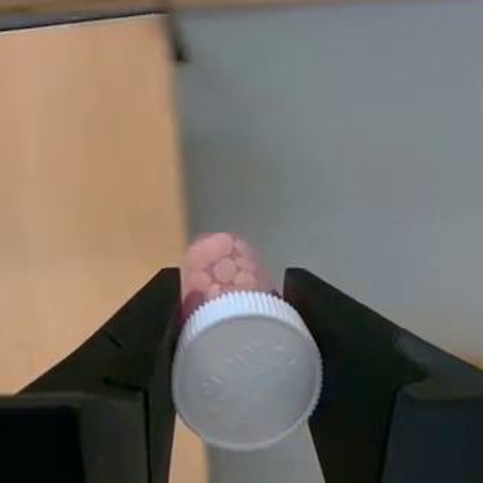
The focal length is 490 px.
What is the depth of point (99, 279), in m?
0.176
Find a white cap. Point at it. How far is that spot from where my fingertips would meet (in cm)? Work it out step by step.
Where the fingertips would meet: at (246, 298), depth: about 10.9 cm
White cap: at (246, 373), depth: about 8.2 cm
Forward = object depth - fingertip depth = 8.2 - 10.9 = -2.7 cm
Right of the fingertips: about -0.3 cm
Down from the fingertips: about 0.8 cm
Straight-line distance = sqrt(forward^2 + right^2 + down^2) = sqrt((-2.7)^2 + (-0.3)^2 + 0.8^2) = 2.8 cm
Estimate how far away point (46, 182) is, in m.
0.174
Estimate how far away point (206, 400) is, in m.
0.082
